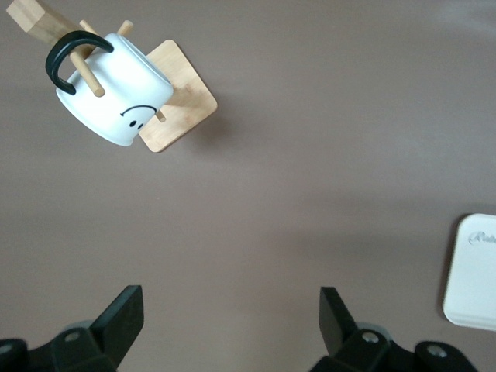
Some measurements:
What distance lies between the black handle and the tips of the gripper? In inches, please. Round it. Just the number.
11
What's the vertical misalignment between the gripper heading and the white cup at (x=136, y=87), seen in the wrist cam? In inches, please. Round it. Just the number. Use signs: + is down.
-6
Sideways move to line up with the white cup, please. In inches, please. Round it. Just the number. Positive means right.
-4
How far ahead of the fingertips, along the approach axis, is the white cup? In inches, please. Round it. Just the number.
6
